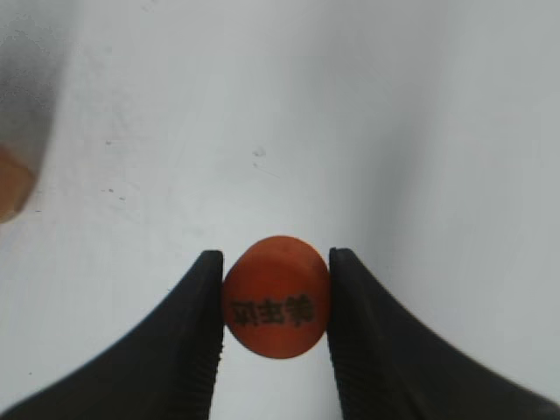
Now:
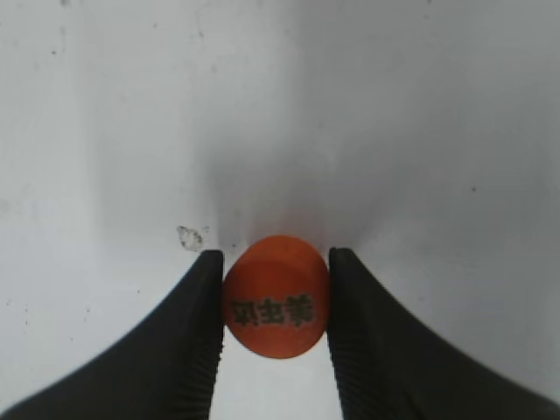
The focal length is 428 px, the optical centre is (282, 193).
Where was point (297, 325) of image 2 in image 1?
moved
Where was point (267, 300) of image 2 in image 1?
moved
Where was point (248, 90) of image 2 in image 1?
[318, 214]
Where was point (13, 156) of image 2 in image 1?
[215, 215]
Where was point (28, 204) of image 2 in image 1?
[213, 235]
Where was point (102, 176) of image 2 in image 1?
[250, 232]
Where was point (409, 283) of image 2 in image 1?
hidden
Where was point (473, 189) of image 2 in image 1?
[391, 271]
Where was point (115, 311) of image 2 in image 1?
hidden
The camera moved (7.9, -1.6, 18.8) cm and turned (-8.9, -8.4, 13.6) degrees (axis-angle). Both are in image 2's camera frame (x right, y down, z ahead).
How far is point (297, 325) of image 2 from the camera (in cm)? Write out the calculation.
Match in image 1: it moved, so can't triangulate
Depth: about 10.4 cm
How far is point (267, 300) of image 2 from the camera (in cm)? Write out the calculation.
Match in image 1: it moved, so can't triangulate
Depth: about 10.3 cm
